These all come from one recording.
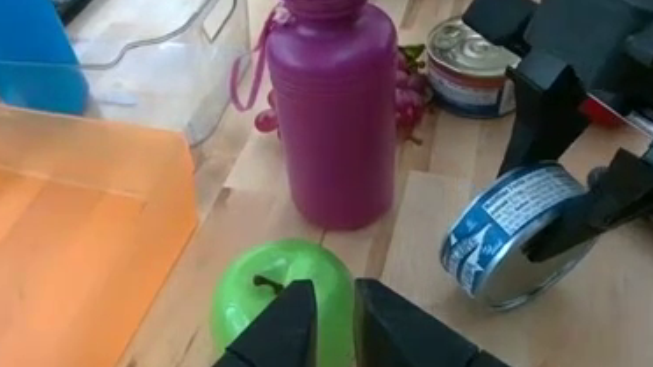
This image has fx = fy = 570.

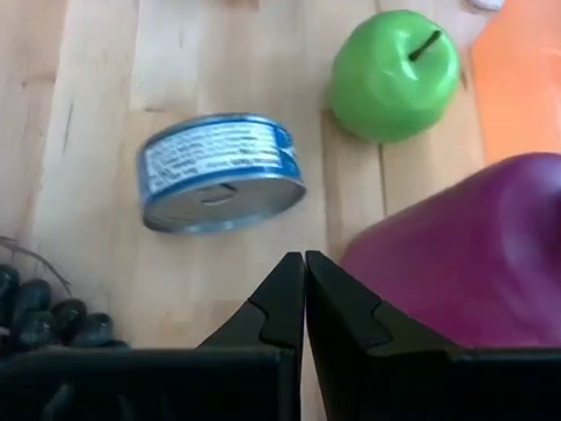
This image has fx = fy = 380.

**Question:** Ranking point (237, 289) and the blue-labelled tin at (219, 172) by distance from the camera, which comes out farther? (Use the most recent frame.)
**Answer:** point (237, 289)

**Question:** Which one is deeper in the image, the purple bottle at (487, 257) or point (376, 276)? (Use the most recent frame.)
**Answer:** point (376, 276)

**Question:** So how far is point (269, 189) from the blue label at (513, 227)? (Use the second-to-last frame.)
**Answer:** roughly 0.192 m

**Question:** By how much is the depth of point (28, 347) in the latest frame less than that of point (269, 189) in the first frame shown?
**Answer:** 0.248 m

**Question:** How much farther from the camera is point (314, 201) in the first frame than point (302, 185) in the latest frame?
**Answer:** 0.180 m

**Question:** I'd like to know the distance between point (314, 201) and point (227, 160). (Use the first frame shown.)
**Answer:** roughly 0.107 m

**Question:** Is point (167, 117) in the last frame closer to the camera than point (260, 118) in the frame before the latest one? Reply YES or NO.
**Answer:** YES

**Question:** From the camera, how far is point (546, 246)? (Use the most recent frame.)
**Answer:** roughly 0.116 m

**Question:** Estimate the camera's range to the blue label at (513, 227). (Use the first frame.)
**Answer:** roughly 0.283 m

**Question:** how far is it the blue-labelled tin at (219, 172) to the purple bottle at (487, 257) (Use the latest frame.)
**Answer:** roughly 0.105 m

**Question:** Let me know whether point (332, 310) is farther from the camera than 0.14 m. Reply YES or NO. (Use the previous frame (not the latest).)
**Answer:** YES

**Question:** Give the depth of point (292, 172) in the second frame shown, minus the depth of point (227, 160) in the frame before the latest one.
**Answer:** -0.262 m

